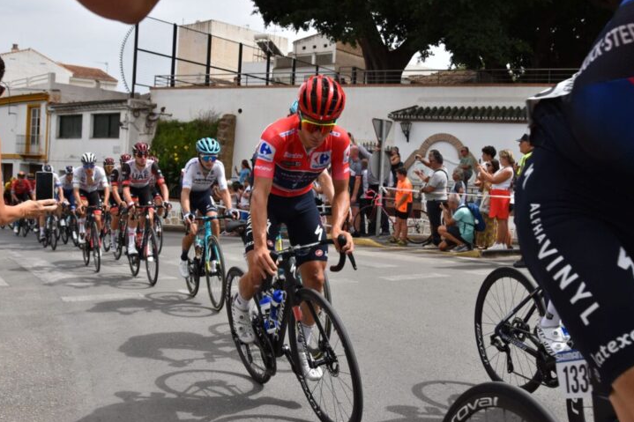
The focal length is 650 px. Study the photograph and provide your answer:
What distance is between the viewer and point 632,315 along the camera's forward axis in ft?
5.65

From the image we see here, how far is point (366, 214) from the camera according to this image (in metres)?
16.9

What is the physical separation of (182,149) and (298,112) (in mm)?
27239

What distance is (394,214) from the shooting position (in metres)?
16.2

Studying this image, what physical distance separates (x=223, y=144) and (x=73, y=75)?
5118 centimetres

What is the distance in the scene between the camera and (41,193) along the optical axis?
416cm

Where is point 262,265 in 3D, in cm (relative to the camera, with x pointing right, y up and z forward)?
(-33, -33, 397)

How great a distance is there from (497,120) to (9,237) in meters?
15.9

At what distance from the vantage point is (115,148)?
34.8 meters

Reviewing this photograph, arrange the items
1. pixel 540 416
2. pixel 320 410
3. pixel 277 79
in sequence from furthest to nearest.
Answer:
pixel 277 79
pixel 320 410
pixel 540 416

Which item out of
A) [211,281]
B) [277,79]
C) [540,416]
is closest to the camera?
[540,416]

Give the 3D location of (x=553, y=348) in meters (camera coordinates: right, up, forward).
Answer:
(1.08, -0.63, 2.98)

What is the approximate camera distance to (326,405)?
157 inches

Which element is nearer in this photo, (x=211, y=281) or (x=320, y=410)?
(x=320, y=410)

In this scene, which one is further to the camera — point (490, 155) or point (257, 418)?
point (490, 155)

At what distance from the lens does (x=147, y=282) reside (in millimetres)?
9555

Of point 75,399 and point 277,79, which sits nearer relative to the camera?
point 75,399

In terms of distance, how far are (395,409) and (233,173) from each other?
26.0 meters

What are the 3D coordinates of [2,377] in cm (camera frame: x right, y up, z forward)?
(-238, -126, 495)

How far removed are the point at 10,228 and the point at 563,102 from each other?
26.7 meters

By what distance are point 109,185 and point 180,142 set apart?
61.0ft

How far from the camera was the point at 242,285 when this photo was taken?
4.82 meters

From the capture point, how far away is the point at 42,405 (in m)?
4.31
